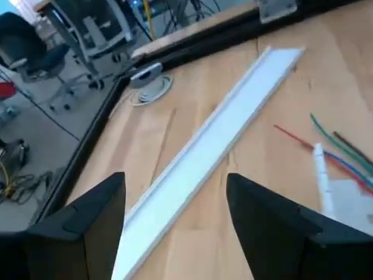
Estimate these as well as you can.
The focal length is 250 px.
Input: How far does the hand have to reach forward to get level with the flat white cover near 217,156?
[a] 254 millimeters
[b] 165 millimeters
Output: [b] 165 millimeters
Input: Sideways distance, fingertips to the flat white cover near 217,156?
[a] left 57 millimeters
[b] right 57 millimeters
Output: [b] right 57 millimeters
